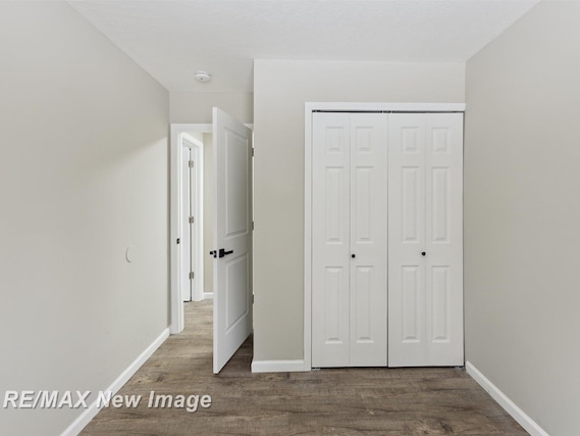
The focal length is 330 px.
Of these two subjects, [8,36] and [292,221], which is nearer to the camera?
[8,36]

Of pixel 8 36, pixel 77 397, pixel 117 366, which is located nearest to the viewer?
pixel 8 36

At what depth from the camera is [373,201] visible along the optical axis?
2.56 meters

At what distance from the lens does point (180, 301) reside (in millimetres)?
3463

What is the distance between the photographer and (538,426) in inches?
70.7

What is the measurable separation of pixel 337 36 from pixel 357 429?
2.43m

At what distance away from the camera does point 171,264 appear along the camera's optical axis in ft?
11.1

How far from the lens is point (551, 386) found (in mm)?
1710

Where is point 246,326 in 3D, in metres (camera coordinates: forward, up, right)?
(3.25, -1.04, -0.42)

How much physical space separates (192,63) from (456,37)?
6.39 ft

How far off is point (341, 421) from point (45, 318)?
1.71 m

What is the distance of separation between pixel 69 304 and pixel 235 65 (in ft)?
6.69

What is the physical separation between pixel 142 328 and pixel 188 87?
220cm

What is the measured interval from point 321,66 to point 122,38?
139cm

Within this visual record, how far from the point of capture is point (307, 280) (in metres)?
2.59

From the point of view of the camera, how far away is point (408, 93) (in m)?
2.57

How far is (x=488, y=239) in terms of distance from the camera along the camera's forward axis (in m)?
2.26

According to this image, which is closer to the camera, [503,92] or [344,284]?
[503,92]

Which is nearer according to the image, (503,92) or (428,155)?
(503,92)

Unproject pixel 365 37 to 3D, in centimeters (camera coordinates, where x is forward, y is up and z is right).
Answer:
(220, 120, 50)

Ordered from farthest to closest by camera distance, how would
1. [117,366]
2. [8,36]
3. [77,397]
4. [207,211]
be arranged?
[207,211]
[117,366]
[77,397]
[8,36]

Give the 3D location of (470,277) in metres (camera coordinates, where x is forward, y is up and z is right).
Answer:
(2.49, -0.45, 1.37)

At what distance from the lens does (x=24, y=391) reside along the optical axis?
1585 mm
